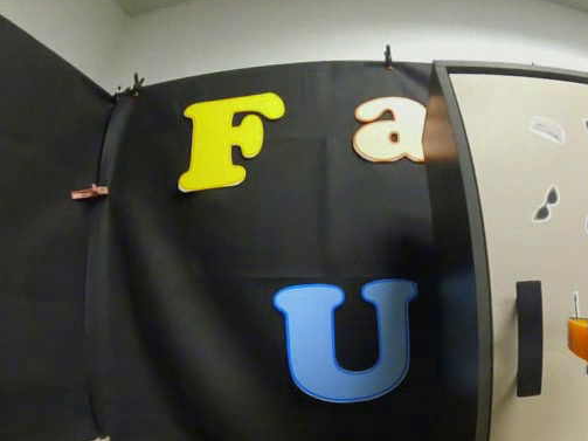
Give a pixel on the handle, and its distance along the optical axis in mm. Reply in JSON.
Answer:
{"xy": [527, 337], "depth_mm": 333}

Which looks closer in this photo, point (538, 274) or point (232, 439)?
point (538, 274)

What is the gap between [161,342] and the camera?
2.656 ft

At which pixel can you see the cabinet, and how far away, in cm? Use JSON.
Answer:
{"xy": [587, 257], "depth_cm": 35.8}

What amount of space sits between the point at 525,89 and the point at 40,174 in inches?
37.83

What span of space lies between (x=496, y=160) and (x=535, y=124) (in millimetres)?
99

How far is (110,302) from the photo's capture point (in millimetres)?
823

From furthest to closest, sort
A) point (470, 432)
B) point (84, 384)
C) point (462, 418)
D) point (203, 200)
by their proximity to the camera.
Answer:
point (203, 200), point (84, 384), point (462, 418), point (470, 432)

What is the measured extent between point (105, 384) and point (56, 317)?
8.68 inches

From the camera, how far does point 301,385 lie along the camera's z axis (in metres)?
0.788

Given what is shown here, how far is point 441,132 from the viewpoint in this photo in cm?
56.4

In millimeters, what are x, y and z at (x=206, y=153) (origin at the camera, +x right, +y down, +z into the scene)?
(-233, -210, 979)

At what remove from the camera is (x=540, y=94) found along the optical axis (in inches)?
17.17

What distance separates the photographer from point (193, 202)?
3.074 ft

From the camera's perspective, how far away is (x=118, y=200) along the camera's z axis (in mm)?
921

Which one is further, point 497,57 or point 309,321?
point 497,57

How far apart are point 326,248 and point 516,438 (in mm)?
637

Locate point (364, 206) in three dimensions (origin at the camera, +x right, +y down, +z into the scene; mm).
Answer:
(170, -42, 908)

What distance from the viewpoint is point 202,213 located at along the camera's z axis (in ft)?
3.041
